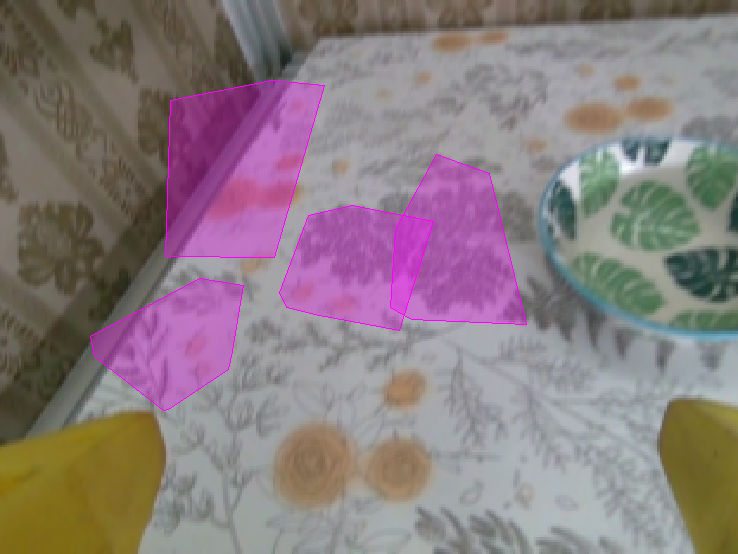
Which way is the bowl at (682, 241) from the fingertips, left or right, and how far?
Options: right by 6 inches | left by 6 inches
right by 6 inches
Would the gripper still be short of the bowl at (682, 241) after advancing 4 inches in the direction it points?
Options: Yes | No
Yes
